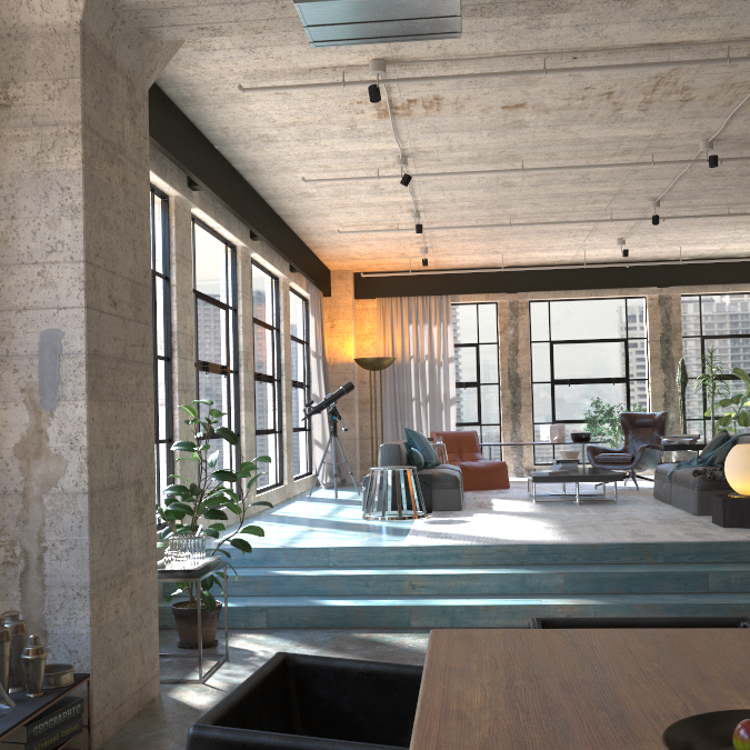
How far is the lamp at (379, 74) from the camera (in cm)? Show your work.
Endpoints: (377, 58), (376, 102)
True size ≈ 28.3 cm
Size in pixels = √((377 - 376)² + (102 - 58)²) = 44 px
Focal length ≈ 990 px
Depth = focal length · true size / size in pixels = 990 · 28.3 / 44 = 636.8 cm
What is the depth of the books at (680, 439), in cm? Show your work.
Endpoints: (661, 439), (699, 440)
True size ≈ 42.2 cm
Size in pixels = √((699 - 661)² + (440 - 439)²) = 38 px
Depth = focal length · true size / size in pixels = 990 · 42.2 / 38 = 1099.4 cm
